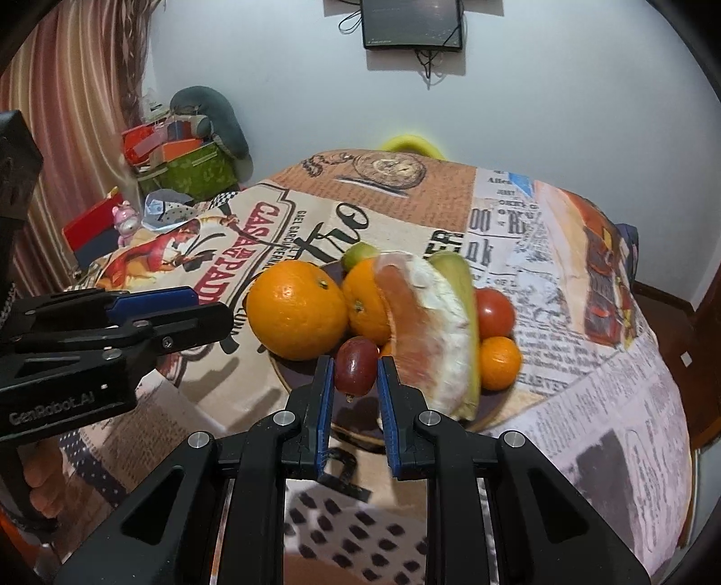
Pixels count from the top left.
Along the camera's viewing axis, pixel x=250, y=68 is 0.98 m out.
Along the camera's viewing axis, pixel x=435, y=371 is 0.12 m out.
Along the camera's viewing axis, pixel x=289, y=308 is 0.16 m out.
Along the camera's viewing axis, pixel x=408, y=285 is 0.15 m out.
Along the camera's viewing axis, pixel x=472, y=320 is 0.16 m out.
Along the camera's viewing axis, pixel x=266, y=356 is 0.20 m out.
